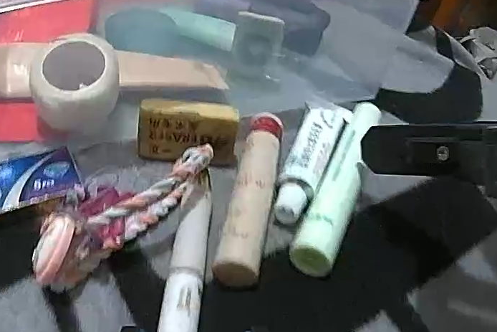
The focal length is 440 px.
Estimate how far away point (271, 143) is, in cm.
17.6
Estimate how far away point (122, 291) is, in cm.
14.1
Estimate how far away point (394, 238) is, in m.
0.168
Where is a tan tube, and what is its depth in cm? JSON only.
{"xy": [251, 205], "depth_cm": 15.2}
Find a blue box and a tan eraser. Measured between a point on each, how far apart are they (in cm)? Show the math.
Blue box: pixel (18, 191), depth ≈ 15.5 cm
Tan eraser: pixel (187, 126), depth ≈ 17.2 cm
Offset in the image plane ≈ 6.8 cm
Depth offset = 17.2 - 15.5 = 1.7 cm
Distance = √(offset in the image plane² + depth offset²) = √(6.8² + 1.7²) = 7.0 cm
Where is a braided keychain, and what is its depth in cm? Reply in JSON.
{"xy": [112, 219], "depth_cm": 14.3}
